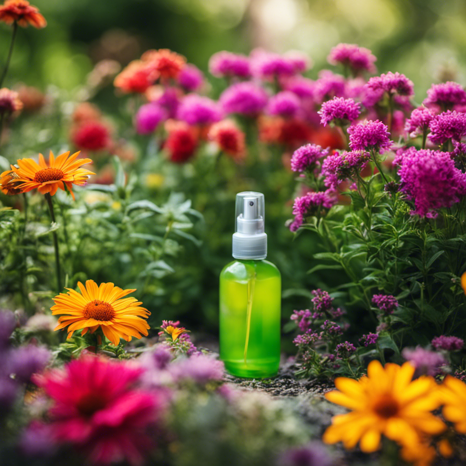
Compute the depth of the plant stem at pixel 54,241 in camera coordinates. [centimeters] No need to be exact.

approx. 56 centimeters

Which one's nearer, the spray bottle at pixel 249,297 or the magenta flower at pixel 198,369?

the magenta flower

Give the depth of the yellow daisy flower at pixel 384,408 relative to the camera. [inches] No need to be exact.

approx. 17 inches

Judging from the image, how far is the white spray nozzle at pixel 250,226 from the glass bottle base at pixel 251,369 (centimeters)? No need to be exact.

approx. 12 centimeters

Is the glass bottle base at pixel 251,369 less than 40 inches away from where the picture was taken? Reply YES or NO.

YES

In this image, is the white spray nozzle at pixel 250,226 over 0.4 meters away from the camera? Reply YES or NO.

YES

